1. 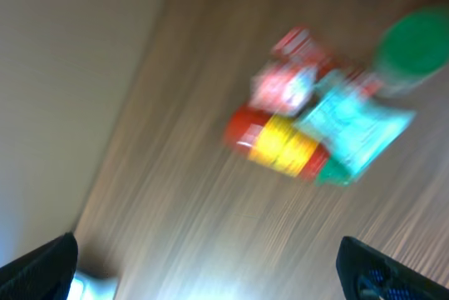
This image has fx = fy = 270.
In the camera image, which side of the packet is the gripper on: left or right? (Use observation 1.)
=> left
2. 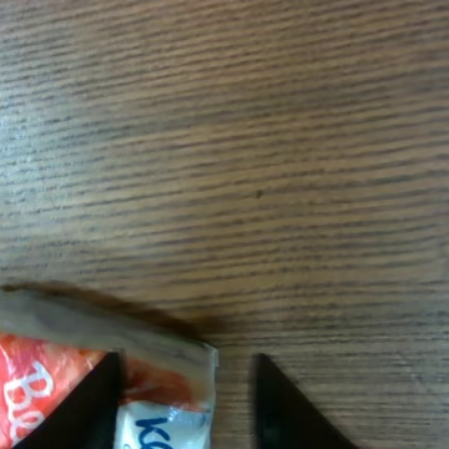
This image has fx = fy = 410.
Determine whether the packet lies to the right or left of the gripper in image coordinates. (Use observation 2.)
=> left
